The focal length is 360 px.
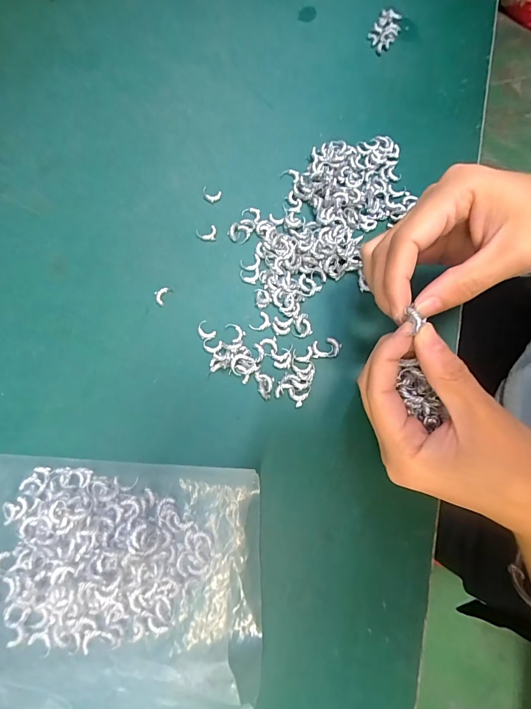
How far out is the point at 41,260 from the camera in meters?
0.292

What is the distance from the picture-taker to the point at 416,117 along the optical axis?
0.321 m

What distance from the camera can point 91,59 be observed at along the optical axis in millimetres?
350

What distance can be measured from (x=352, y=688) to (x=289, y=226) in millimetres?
309

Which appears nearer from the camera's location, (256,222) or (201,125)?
(256,222)

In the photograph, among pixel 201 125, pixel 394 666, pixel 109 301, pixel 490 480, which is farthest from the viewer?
pixel 201 125

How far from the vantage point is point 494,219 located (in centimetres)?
17.8

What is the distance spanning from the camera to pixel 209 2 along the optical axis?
0.367 meters

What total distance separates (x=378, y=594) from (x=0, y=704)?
22.1 centimetres

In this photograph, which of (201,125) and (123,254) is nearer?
(123,254)

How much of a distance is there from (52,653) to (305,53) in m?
0.510

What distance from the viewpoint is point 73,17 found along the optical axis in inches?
14.32

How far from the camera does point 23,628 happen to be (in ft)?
0.717

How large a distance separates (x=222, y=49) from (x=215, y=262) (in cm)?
23.4

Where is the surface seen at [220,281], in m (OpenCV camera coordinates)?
(-0.035, -0.056, 0.283)

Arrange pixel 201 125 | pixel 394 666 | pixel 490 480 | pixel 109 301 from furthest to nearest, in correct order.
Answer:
pixel 201 125
pixel 109 301
pixel 394 666
pixel 490 480

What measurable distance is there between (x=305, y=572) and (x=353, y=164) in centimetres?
31.1

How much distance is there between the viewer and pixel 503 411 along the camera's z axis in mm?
171

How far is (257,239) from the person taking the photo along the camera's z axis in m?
0.291

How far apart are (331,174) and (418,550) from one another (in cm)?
28.6

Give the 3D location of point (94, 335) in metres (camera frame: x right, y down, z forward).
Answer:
(-0.129, -0.014, 0.274)

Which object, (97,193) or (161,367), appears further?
(97,193)

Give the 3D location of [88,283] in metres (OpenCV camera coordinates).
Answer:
(-0.138, -0.055, 0.285)
